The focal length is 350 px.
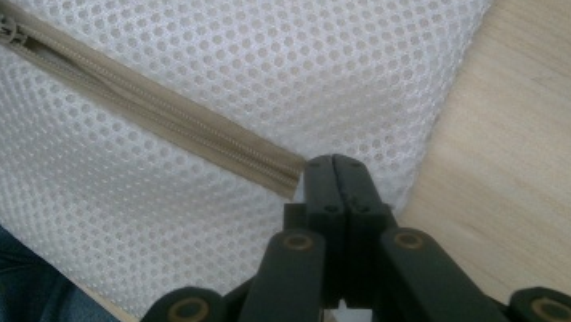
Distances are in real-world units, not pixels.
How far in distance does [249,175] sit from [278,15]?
0.178 ft

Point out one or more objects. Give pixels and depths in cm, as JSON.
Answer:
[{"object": "tape", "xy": [161, 111], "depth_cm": 12.0}]

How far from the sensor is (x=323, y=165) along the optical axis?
8.7 centimetres

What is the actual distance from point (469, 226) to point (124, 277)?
0.381ft

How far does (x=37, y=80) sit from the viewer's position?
0.414 feet

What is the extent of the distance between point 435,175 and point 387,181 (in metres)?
0.017

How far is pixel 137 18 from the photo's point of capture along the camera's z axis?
12.1 centimetres

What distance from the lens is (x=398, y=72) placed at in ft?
0.354

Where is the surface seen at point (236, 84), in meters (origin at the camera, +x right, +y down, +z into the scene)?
(-0.016, -0.025, 0.115)

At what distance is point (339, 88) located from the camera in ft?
0.362

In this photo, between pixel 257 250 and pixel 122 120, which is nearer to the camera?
pixel 257 250

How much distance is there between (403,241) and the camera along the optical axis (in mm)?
65

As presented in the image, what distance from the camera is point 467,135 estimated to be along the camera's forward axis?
0.108 m

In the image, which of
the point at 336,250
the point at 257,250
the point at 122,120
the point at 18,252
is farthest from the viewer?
the point at 18,252

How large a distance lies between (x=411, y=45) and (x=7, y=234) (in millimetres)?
268

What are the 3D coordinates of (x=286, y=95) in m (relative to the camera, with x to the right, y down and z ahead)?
(0.000, -0.021, 0.113)

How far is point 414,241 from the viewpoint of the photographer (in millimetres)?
65

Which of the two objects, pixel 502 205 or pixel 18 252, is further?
pixel 18 252
